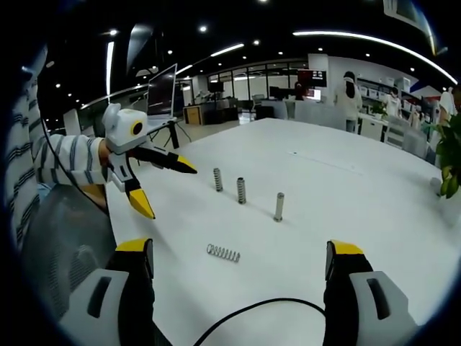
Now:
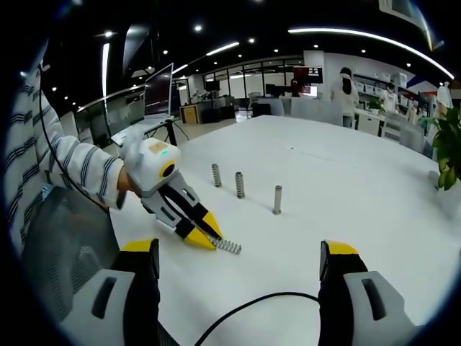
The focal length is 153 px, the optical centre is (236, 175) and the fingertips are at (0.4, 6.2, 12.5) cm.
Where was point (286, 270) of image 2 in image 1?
[286, 277]
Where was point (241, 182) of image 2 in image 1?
[243, 187]
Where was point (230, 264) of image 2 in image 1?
[229, 271]
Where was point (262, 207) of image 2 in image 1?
[263, 214]
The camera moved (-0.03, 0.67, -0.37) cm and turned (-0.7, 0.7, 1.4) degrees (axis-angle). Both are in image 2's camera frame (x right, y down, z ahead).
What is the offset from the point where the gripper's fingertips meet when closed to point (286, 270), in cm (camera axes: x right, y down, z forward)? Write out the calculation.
In image 1: (286, 277)
Lens distortion: too large to triangulate
Depth ≈ 17.4 cm
Right of the camera ≈ 6.9 cm
Down from the camera ≈ 13.2 cm
Offset = (right, down, depth) − fingertips = (6.9, 13.2, 17.4) − (0.4, 6.2, 12.5) = (6.5, 7.0, 4.9) cm
Between the fingers? no
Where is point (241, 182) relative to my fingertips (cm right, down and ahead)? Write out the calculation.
In image 1: (243, 187)
Lens distortion: small
Without the rotation = (243, 187) rotated by (0.7, -0.7, -1.4) degrees = (241, 185)
Parallax in y = 185 − 182 = 3 px, too small to triangulate
Depth ≈ 30.2 cm
Right of the camera = (x − centre x) × depth ÷ focal length = (241 − 236) × 30.2 ÷ 153 = 1.0 cm
Down from the camera = (y − centre y) × depth ÷ focal length = (182 − 175) × 30.2 ÷ 153 = 1.4 cm
Offset = (right, down, depth) − fingertips = (1.0, 1.4, 30.2) − (0.4, 6.2, 12.5) = (0.6, -4.8, 17.7) cm
Between the fingers? no
